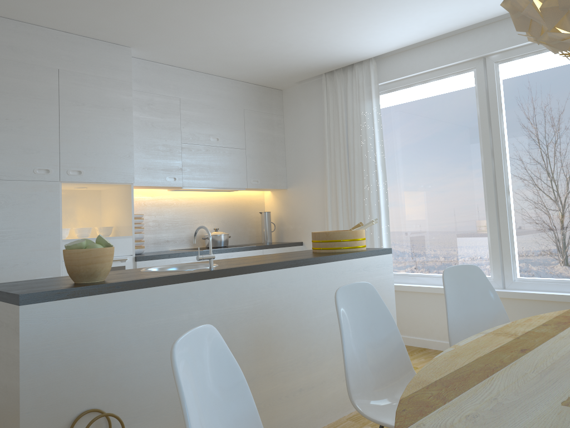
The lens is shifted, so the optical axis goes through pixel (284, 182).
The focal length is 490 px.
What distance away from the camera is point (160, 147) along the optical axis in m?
4.50

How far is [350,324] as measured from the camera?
6.25 feet

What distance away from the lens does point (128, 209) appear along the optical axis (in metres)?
4.09

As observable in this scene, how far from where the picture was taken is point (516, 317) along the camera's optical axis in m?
3.83

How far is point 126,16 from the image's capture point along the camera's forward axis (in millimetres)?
3570

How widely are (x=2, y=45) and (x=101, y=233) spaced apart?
160 centimetres

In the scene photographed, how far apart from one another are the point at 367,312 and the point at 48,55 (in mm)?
3059

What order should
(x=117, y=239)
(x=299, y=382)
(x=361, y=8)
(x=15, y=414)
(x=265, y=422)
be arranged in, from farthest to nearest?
(x=117, y=239), (x=361, y=8), (x=299, y=382), (x=265, y=422), (x=15, y=414)

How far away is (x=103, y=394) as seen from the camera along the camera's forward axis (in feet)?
6.32

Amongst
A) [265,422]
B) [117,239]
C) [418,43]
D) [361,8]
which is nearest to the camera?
[265,422]

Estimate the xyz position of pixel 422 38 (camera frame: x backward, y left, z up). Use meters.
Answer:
(-4.30, -1.20, 1.26)

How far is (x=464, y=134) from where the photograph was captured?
4261mm

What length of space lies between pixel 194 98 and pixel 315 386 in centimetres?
303

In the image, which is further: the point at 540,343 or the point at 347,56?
the point at 347,56

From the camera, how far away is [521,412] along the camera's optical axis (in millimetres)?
1050

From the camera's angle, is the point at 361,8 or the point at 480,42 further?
the point at 480,42

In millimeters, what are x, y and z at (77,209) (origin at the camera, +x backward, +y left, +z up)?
(-4292, 1811, -234)

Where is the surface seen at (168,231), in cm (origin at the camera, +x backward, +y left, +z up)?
(-493, 117, -49)

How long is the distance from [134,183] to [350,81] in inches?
91.1

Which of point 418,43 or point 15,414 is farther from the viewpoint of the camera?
point 418,43

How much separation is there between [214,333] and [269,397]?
1.38 m

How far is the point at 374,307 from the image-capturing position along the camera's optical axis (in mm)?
2039

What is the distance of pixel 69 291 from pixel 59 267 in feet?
6.27
